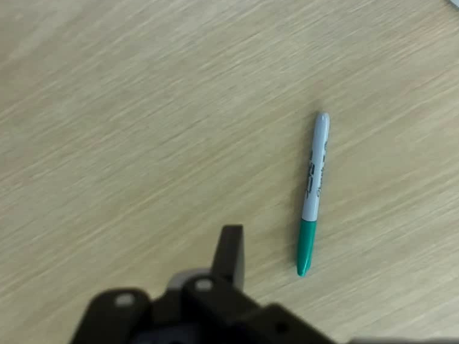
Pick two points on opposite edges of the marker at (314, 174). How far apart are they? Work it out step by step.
Actual size ~ 12.9 cm
Endpoints: (300, 276), (324, 112)
Apparent size = sqrt((324 - 300)**2 + (276 - 112)**2) = 166 px
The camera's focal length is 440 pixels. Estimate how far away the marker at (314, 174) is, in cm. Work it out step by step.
Distance = focal length * actual size / apparent size = 440 * 12.9 / 166 = 34.2 cm
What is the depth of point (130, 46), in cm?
30.3
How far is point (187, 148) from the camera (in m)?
0.328
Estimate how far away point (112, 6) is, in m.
0.294
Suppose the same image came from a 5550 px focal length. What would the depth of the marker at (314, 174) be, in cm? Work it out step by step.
Distance = focal length * actual size / apparent size = 5550 * 12.9 / 166 = 431.3 cm
